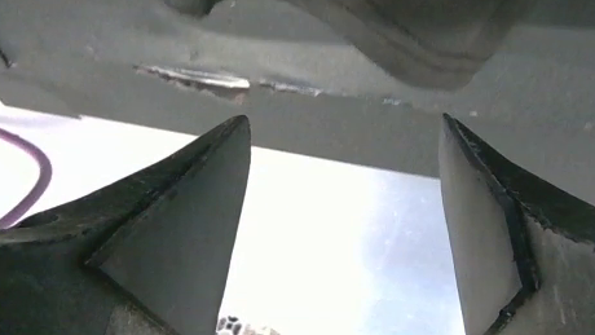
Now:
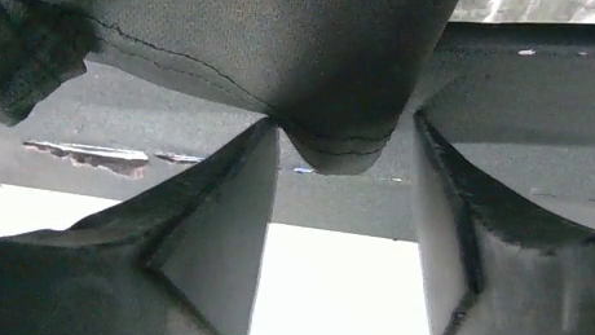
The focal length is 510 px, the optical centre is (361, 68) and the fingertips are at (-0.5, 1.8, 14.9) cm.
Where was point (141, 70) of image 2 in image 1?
out of view
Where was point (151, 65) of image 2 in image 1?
out of view
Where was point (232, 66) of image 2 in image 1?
out of view
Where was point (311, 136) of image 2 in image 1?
[429, 53]
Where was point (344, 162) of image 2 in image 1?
[450, 79]
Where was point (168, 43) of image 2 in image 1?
out of view
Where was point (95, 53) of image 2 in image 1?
out of view
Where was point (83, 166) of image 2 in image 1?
[187, 90]
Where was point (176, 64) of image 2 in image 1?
out of view
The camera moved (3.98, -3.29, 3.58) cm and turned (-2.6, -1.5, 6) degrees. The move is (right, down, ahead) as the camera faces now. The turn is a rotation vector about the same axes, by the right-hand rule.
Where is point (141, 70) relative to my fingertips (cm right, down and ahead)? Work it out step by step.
In image 1: out of view, so can't triangulate
Estimated depth ≈ 14.5 cm
Right of the camera = (x − centre x) × depth / focal length = (141 − 361) × 14.5 / 510 = -6.3 cm
Down from the camera = (y − centre y) × depth / focal length = (70 − 68) × 14.5 / 510 = 0.1 cm
Offset = (right, down, depth) − fingertips = (-6.3, 0.1, 14.5) − (-0.5, 1.8, 14.9) = (-5.8, -1.7, -0.4) cm
Would the fingertips close on that exact spot? no
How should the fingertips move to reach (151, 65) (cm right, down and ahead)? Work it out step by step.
In image 1: out of view, so can't triangulate
Estimated depth ≈ 14.0 cm
Right of the camera = (x − centre x) × depth / focal length = (151 − 361) × 14.0 / 510 = -5.8 cm
Down from the camera = (y − centre y) × depth / focal length = (65 − 68) × 14.0 / 510 = -0.1 cm
Offset = (right, down, depth) − fingertips = (-5.8, -0.1, 14.0) − (-0.5, 1.8, 14.9) = (-5.3, -1.9, -0.9) cm
Would the fingertips close on that exact spot? no
